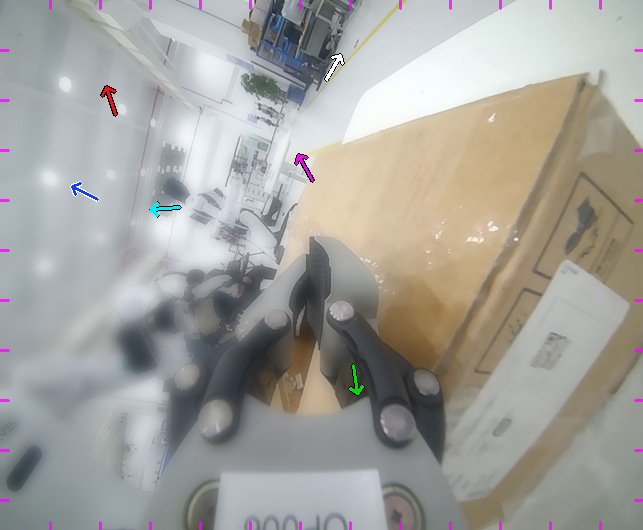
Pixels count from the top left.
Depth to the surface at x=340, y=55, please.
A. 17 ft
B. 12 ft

B

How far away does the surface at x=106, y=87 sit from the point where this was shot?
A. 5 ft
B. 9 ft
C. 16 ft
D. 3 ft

C

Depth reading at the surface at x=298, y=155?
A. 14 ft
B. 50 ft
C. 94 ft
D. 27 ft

A

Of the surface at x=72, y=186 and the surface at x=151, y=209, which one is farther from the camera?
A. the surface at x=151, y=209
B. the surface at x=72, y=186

A

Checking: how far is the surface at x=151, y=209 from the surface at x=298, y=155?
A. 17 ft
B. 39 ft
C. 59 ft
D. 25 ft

A

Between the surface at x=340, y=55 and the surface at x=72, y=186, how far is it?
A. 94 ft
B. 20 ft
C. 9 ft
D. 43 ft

B

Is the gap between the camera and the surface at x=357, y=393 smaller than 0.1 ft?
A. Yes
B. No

B

